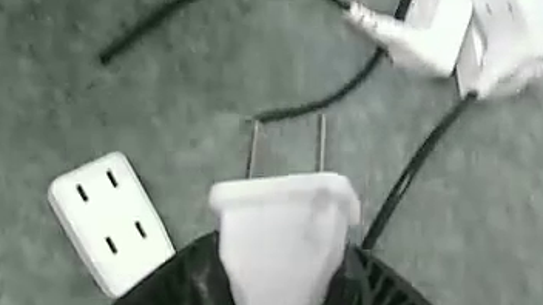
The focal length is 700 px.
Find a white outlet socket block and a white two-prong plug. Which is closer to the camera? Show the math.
White outlet socket block: pixel (111, 222), depth ≈ 26.1 cm
White two-prong plug: pixel (283, 222), depth ≈ 12.6 cm
Comparison: 12.6 < 26.1
Closer: white two-prong plug
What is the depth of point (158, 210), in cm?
28.9
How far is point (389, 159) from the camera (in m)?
0.34
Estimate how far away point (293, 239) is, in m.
0.12
